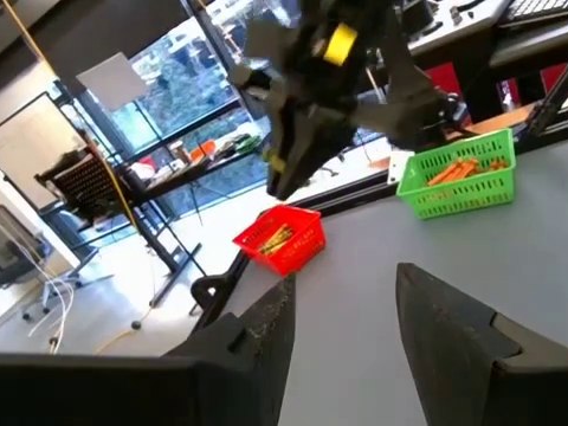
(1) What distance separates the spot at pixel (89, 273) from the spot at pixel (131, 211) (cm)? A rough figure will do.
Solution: 212 cm
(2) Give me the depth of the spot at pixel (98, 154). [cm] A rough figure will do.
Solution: 225 cm
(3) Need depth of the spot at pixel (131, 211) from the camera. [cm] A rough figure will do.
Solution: 253 cm
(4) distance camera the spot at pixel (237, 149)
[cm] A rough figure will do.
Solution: 214 cm
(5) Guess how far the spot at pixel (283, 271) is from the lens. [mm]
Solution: 593 mm
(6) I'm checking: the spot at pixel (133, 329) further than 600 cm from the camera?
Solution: no
